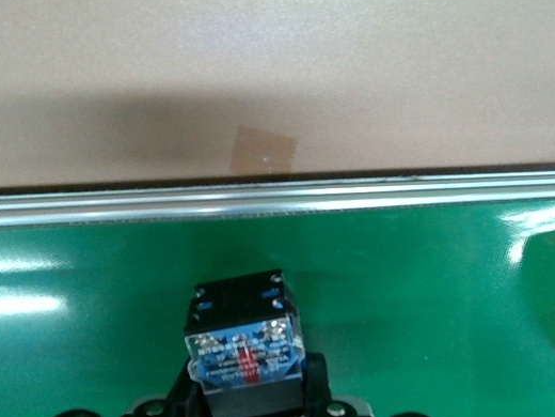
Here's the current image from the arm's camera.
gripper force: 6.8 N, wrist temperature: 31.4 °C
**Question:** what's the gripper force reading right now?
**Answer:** the gripper force is 6.8 N.

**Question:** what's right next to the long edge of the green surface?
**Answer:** a shiny metal rail

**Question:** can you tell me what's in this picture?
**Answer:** a small black and clear electronic-looking part is at the gripper over a glossy green surface, with a metal rail and a tan area beyond it.

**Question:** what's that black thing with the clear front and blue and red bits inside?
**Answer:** it looks like a small electrical part, maybe a relay, in a clear and black case.

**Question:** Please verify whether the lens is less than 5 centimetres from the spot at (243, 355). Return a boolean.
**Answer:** False

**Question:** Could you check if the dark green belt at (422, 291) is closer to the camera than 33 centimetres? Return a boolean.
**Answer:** True

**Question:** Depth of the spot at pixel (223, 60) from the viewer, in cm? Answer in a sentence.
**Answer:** From where the picture was taken, the spot at pixel (223, 60) is about 18.7 centimetres away.

